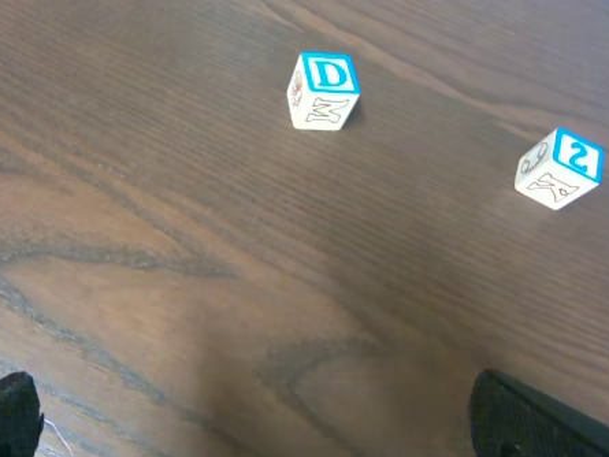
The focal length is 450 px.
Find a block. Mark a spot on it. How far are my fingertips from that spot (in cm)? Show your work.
Where the fingertips would meet: pixel (246, 407), depth ≈ 9.5 cm
Block: pixel (323, 95), depth ≈ 23.5 cm
Forward = object depth − fingertip depth = 23.5 − 9.5 = 14.0 cm
Right of the fingertips ≈ 4.0 cm
Down from the fingertips ≈ -11.4 cm
Total distance = √(forward² + right² + down²) = √(14.0² + 4.0² + (-11.4)²) = 18.5 cm
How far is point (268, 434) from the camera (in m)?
0.185
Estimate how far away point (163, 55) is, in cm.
26.4
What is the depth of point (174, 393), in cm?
18.5
